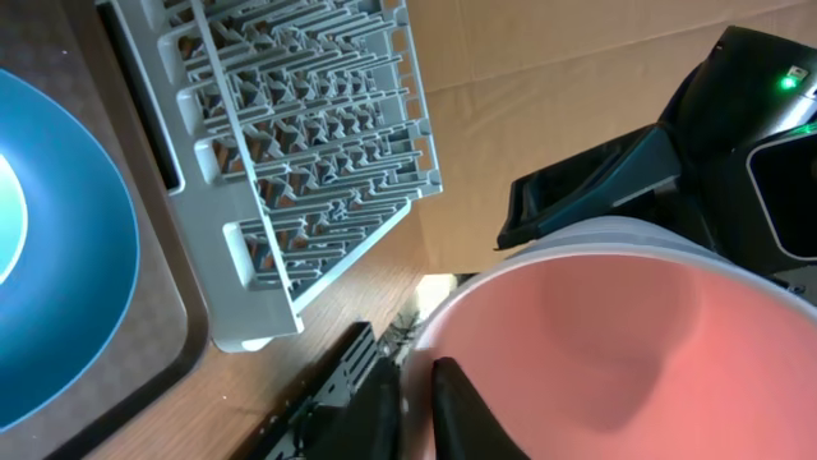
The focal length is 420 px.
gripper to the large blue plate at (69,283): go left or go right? left
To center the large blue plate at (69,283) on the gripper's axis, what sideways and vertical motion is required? left: 23.1 cm, down: 8.2 cm
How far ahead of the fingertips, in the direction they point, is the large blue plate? 16.3 cm
